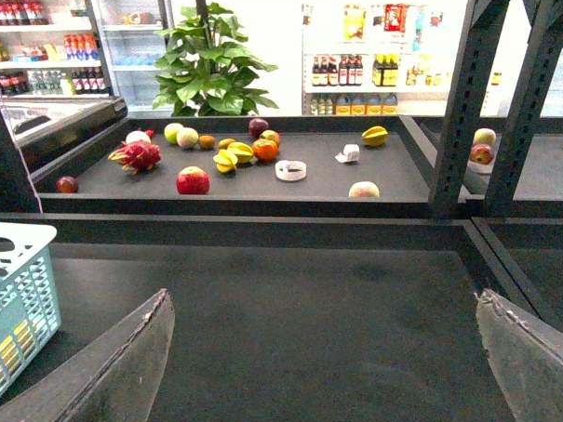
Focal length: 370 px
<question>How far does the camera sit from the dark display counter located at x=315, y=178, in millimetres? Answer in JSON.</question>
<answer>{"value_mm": 1141}</answer>
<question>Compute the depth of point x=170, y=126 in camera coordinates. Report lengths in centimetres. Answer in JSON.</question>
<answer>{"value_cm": 144.8}</answer>
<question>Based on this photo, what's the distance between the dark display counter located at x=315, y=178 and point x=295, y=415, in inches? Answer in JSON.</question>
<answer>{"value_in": 29.4}</answer>
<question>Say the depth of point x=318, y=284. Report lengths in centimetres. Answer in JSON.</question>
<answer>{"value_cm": 73.5}</answer>
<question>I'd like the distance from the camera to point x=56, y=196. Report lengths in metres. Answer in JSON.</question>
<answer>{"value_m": 0.960}</answer>
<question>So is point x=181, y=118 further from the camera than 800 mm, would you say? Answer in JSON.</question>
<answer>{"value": true}</answer>
